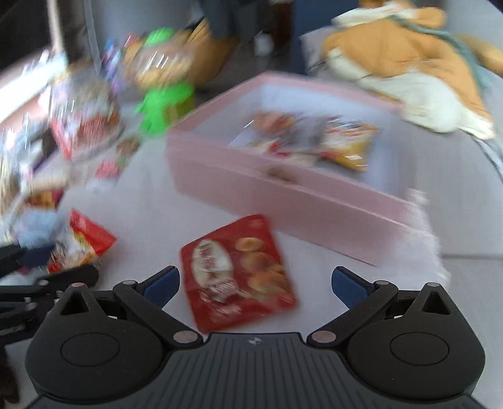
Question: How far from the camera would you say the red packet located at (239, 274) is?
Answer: About 15.1 centimeters.

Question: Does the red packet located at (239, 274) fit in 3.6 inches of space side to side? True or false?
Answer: true

